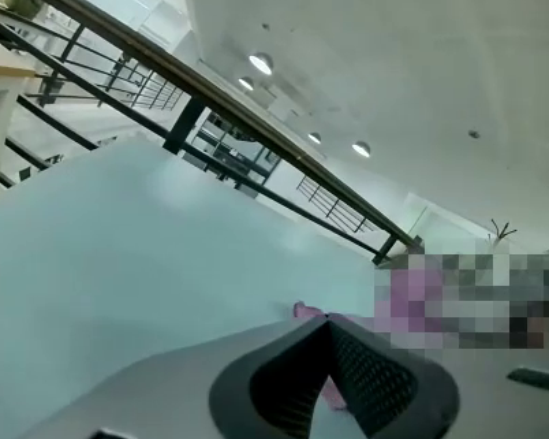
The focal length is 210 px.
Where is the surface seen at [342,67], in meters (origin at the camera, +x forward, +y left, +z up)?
(3.228, -1.147, 2.934)

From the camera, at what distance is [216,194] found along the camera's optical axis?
608mm

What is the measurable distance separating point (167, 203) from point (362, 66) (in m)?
4.02

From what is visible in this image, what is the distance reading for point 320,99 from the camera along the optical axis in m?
4.56

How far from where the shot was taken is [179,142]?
718 mm

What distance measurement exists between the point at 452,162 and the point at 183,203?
16.415ft

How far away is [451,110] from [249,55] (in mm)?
4618

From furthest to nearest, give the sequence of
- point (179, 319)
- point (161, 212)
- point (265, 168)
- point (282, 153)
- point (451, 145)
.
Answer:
point (265, 168) → point (451, 145) → point (282, 153) → point (161, 212) → point (179, 319)

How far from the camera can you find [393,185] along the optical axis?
492.5 cm

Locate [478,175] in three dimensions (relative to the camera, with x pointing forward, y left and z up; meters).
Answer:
(2.875, -4.162, 0.893)

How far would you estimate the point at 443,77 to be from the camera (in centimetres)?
193.4

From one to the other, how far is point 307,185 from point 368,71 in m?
4.36

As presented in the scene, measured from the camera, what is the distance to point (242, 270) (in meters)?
0.36

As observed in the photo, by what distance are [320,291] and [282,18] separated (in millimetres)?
4389

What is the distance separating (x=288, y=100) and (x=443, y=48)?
172.32 inches

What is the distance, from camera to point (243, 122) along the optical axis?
28.57 inches

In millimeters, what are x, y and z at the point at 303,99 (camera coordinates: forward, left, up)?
(4990, -655, 3217)

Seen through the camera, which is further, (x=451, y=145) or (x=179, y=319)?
(x=451, y=145)

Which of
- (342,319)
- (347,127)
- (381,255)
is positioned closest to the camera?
(342,319)

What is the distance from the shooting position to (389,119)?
11.868 feet

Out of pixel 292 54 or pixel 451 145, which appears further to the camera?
pixel 292 54

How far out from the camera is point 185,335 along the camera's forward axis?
0.638ft

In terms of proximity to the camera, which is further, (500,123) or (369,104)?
(369,104)
